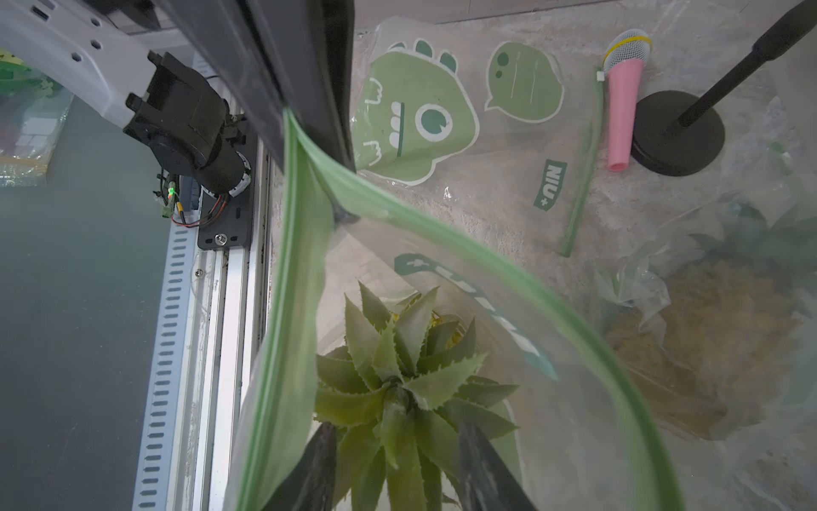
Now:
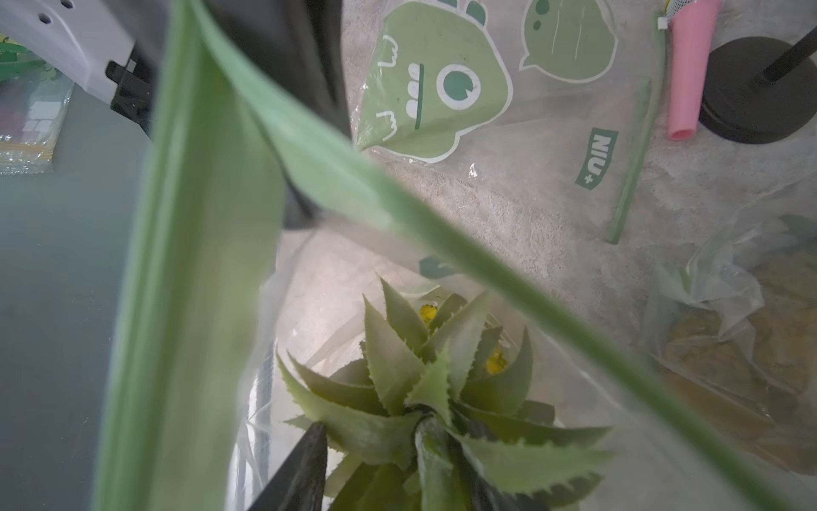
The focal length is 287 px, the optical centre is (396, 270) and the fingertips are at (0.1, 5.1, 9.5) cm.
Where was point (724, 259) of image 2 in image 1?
[643, 267]
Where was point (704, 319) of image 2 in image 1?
[632, 316]
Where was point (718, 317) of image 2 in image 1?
[641, 314]
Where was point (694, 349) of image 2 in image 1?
[624, 341]
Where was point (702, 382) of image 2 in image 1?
[630, 367]
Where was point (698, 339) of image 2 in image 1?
[626, 331]
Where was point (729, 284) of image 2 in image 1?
[646, 287]
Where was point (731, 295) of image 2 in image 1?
[648, 296]
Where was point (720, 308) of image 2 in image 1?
[641, 306]
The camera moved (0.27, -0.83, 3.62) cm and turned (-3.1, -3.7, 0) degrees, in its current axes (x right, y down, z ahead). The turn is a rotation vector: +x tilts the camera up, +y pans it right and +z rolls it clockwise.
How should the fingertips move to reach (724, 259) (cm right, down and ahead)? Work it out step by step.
Same point in image 1: (643, 267)
Lens distortion: small
Corrected for the turn = (643, 267) rotated by (3.1, 3.7, 0) degrees = (678, 251)
Disparity in x = 678 - 724 = -46 px
Pixels from centre = 678 - 396 = 282 px
Depth = (focal length · move right - pixels from centre · move ahead) / disparity = (287 · 0.27 - 282 · 3.62) / (-46) = (77.49 - 1020.84) / (-46) = -943.35 / (-46) = 20.5 cm
Right of the camera ≈ 23.6 cm
Down from the camera ≈ -0.8 cm
From the fingertips = (right, down, depth) - fingertips = (23.6, -0.8, 20.5) - (0.1, 5.1, 9.5) = (23.5, -5.9, 11.0) cm
If I closed now, would that point be between the fingertips? no
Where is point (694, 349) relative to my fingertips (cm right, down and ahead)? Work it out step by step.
Same point in image 1: (624, 341)
Lens distortion: small
Corrected for the turn = (624, 341) rotated by (3.1, 3.7, 0) degrees = (653, 328)
Disparity in x = 653 - 694 = -41 px
Pixels from centre = 653 - 396 = 257 px
Depth = (focal length · move right - pixels from centre · move ahead) / disparity = (287 · 0.27 - 257 · 3.62) / (-41) = (77.49 - 930.34) / (-41) = -852.85 / (-41) = 20.8 cm
Right of the camera ≈ 21.8 cm
Down from the camera ≈ 5.3 cm
From the fingertips = (right, down, depth) - fingertips = (21.8, 5.3, 20.8) - (0.1, 5.1, 9.5) = (21.7, 0.2, 11.3) cm
If I closed now, would that point be between the fingertips? no
